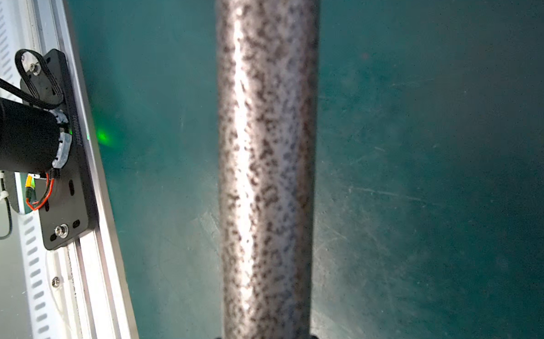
Input: Of pixel (353,224) and pixel (170,99), which lies nearer to the camera?
Output: pixel (353,224)
Input: I'm wondering how far pixel (458,149) is from pixel (353,224). I need it in cm.
Output: 7.3
Input: camera to pixel (194,135) distance pls
I need it in cm.
Output: 26.1
Input: I need to know: is pixel (333,220) over 50 cm from the camera? Reply YES or NO.
Output: NO
Input: Which one is closer up, pixel (52,62) or pixel (458,149)?
Output: pixel (458,149)
